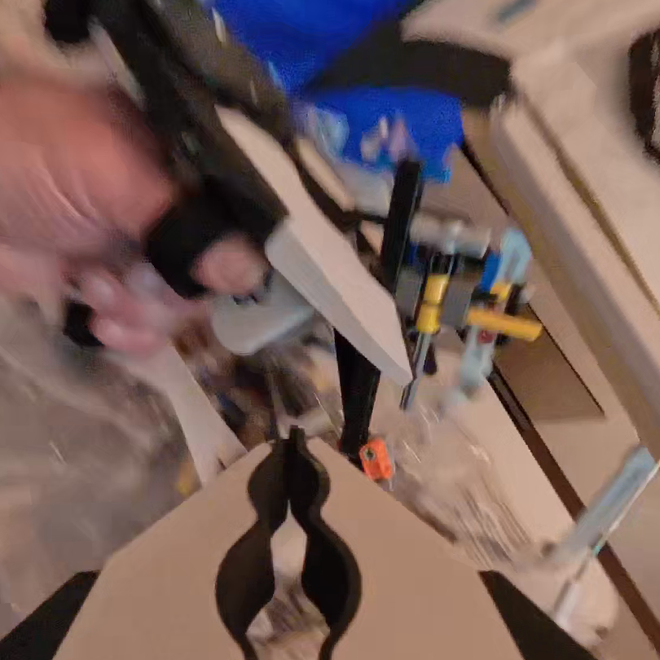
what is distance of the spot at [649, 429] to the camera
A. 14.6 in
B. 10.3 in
B

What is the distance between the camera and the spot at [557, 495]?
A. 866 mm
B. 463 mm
B

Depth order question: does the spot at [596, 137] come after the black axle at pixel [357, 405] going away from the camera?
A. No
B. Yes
B

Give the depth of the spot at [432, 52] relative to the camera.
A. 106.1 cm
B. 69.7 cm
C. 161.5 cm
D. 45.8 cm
D

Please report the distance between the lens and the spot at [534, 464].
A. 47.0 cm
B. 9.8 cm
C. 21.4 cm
A

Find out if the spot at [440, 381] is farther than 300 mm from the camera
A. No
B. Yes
B

